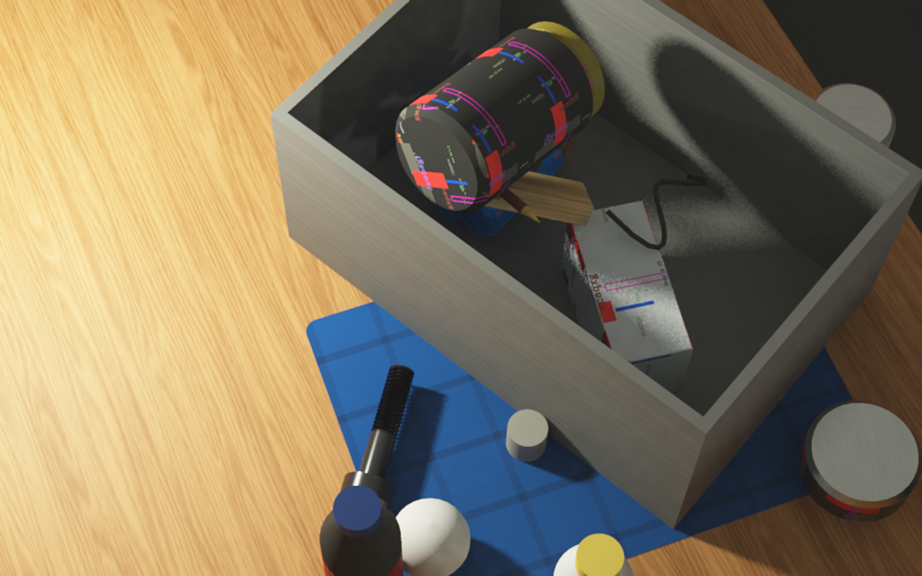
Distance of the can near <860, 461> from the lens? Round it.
4 ft
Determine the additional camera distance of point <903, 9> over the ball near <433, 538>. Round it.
2 ft
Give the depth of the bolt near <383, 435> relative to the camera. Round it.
4 ft
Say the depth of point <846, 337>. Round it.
4 ft
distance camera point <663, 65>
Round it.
4 ft
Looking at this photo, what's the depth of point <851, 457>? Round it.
4 ft
